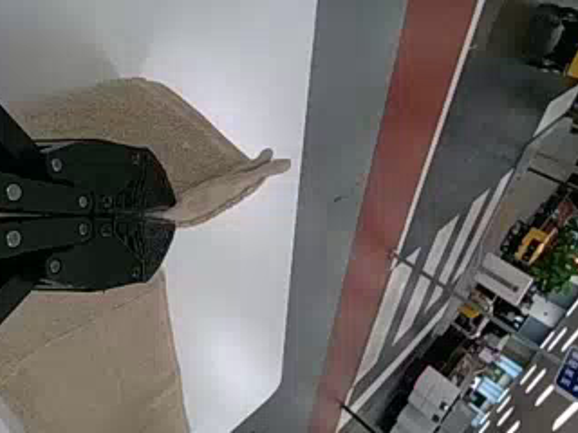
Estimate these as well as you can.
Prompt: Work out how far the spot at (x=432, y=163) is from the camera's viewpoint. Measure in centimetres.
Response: ~327.5 centimetres.

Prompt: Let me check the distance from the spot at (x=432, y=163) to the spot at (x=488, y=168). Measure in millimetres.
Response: ~1846 millimetres.

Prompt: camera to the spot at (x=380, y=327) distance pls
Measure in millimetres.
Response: ~4614 millimetres.

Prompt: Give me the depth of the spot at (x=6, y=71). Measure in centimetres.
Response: ~26.3 centimetres.

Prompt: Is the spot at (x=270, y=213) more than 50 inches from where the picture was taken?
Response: No.

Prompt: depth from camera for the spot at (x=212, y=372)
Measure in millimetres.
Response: ~640 millimetres.

